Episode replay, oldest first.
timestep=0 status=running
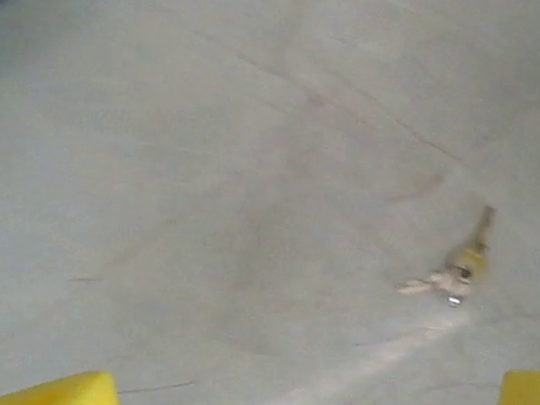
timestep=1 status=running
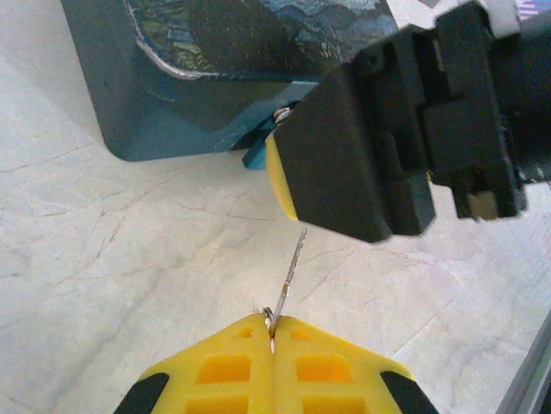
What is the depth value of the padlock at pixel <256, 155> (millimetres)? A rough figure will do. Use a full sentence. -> The z-distance from the camera to the padlock at pixel <256, 155> is 193 mm.
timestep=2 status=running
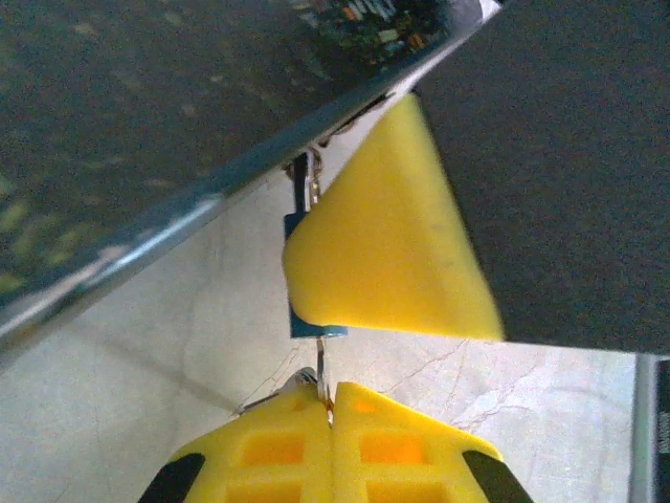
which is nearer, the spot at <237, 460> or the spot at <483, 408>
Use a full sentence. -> The spot at <237, 460> and the spot at <483, 408> differ in depth, and the closer of them is the spot at <237, 460>.
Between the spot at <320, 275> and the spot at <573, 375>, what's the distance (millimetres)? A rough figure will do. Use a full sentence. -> Taking depth into account, the spot at <320, 275> and the spot at <573, 375> are 262 mm apart.
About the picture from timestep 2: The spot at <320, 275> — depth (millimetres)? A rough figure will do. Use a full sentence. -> The image puts the spot at <320, 275> at a depth of 68 mm.
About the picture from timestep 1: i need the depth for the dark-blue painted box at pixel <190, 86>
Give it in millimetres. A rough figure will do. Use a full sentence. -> Looking through the camera, the dark-blue painted box at pixel <190, 86> is about 114 mm away.
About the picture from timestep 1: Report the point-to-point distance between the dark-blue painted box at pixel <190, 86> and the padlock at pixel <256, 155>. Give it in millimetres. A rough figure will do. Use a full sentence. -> The vector from the dark-blue painted box at pixel <190, 86> to the padlock at pixel <256, 155> has a length of 82 mm.
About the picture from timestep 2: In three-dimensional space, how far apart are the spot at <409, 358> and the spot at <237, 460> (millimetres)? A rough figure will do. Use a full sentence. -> Between the spot at <409, 358> and the spot at <237, 460>, the distance is 114 mm.
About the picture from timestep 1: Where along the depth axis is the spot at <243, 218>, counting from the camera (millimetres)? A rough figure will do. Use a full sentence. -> The image puts the spot at <243, 218> at a depth of 193 mm.
